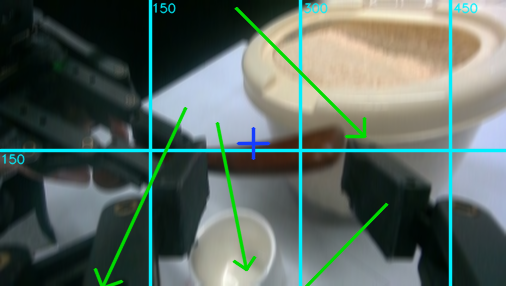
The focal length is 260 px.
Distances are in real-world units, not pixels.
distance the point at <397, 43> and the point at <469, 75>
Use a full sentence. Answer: The point at <469, 75> lies at a distance from the point at <397, 43> of about 10.6 centimeters.
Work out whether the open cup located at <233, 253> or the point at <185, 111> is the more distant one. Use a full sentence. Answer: Of the open cup located at <233, 253> and the point at <185, 111>, the one with the larger depth is the point at <185, 111>.
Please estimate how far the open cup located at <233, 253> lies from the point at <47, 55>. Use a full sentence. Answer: distance from the open cup located at <233, 253> to the point at <47, 55> is roughly 19.0 centimeters
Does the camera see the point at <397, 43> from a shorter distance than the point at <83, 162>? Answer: no
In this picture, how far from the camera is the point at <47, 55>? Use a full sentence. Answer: The point at <47, 55> lies at roughly 13.4 centimeters from the camera.
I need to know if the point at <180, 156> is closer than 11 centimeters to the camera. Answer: yes
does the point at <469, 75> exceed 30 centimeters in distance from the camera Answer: no
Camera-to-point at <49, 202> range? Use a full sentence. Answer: The point at <49, 202> appears at a camera distance of 36.1 centimeters.
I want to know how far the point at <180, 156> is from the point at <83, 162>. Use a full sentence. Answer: The 3D distance between the point at <180, 156> and the point at <83, 162> comes to 7.4 centimeters.
